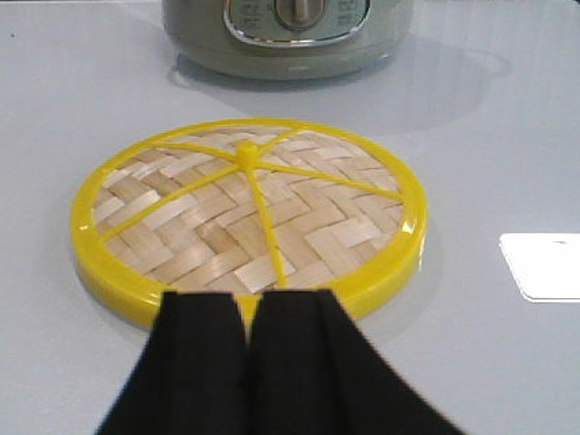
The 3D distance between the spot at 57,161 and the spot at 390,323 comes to 28.2 centimetres.
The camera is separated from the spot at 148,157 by 44.6 centimetres.
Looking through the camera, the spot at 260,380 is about 9.5 centimetres away.
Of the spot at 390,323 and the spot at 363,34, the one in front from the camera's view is the spot at 390,323.
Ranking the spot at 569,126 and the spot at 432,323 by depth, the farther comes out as the spot at 569,126.
